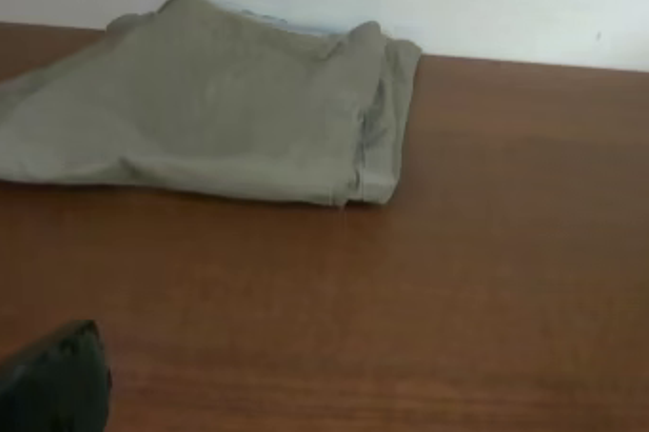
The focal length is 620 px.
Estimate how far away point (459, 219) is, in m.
0.407
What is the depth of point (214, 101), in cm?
47.3
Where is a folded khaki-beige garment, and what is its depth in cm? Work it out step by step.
Position in the image: (198, 99)
Edge pixels: (4, 79), (409, 109)
Span in pixels = √((409 - 4)² + (109 - 79)²) = 406 px
Physical span ≈ 31.6 cm
Depth = focal length × physical span / span in pixels = 620 × 31.6 / 406 = 48.3 cm
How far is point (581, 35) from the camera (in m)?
0.616
